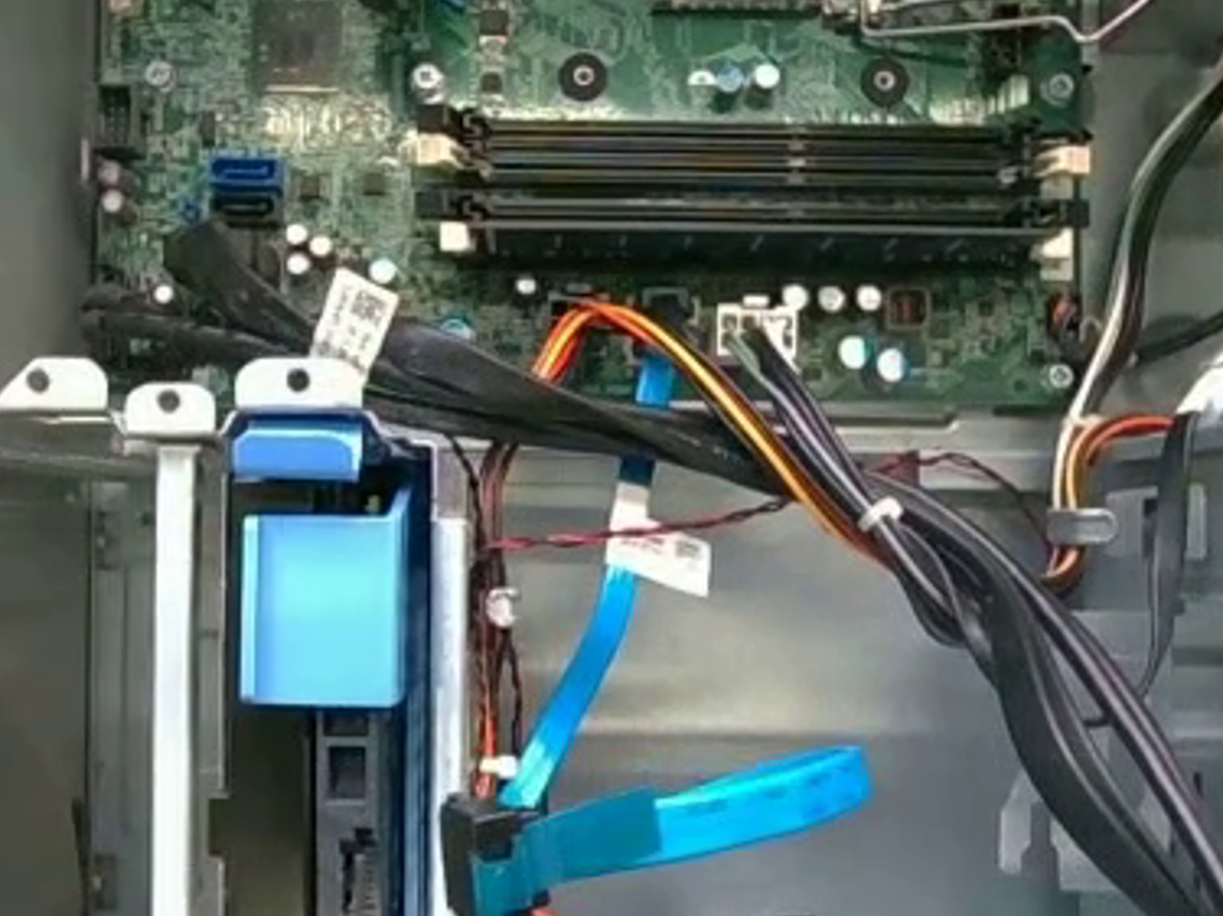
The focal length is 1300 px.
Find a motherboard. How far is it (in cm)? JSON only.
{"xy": [487, 21], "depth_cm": 31.8}
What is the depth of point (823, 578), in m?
0.338
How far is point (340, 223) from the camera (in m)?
0.319
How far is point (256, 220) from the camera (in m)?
0.312
